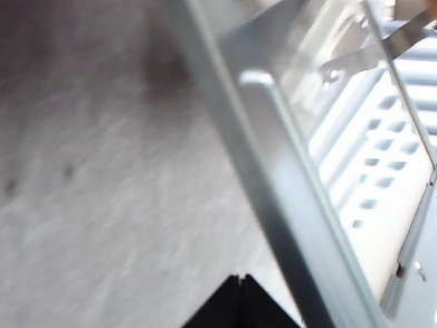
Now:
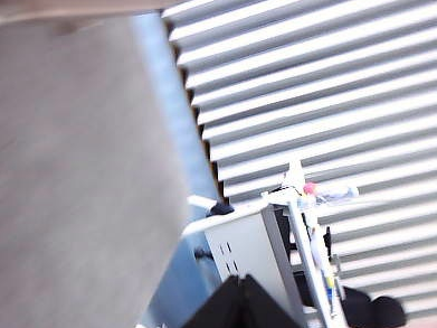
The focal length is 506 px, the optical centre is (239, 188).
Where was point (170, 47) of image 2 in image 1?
hidden
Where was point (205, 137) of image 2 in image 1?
hidden
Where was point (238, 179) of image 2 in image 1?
hidden
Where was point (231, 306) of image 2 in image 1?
on the gripper
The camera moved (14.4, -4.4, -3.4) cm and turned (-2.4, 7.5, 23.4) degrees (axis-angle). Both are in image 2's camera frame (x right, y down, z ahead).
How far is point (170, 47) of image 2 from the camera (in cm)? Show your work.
In image 1: hidden, so can't triangulate
Depth by eye ≈ 255.5 cm
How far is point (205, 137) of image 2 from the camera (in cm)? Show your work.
In image 1: hidden, so can't triangulate
Depth by eye ≈ 269.6 cm
